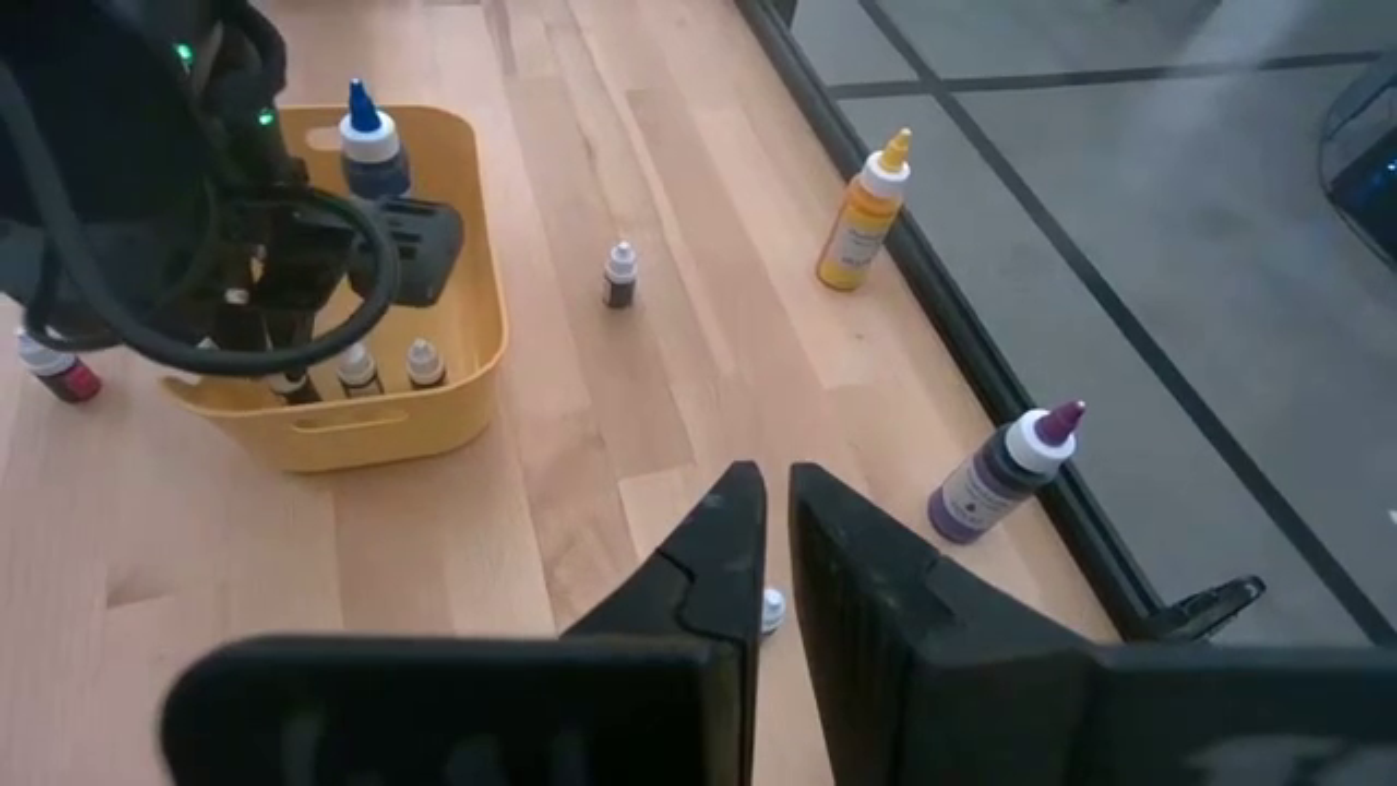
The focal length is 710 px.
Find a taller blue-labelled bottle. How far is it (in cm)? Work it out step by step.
Location: (372, 145)
Edge pixels: (342, 143), (396, 134)
Size in pixels = √((396 - 342)² + (143 - 134)²) = 55 px
Real size ≈ 2.8 cm
Depth = focal length × real size / size in pixels = 710 × 2.8 / 55 = 36.1 cm
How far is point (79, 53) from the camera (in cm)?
16.2
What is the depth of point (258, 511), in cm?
34.3
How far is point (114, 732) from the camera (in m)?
0.284
